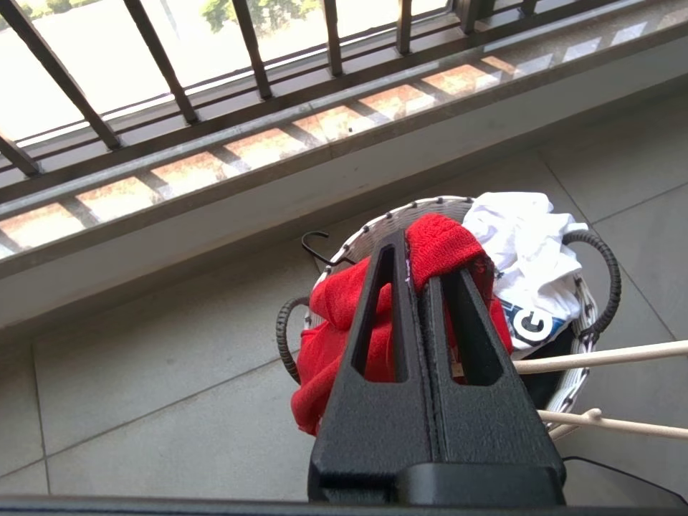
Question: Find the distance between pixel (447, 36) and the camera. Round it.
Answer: 0.82 metres.

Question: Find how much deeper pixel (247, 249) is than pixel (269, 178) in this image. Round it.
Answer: 0.19 metres.

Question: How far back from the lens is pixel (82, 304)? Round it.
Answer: 0.94 metres.

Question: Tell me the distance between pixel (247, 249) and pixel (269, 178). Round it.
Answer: 0.23 metres.

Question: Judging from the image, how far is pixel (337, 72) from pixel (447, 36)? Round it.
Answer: 0.21 metres.

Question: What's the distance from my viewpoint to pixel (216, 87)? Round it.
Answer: 0.78 metres.

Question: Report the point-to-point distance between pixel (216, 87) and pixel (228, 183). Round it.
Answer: 0.16 metres.

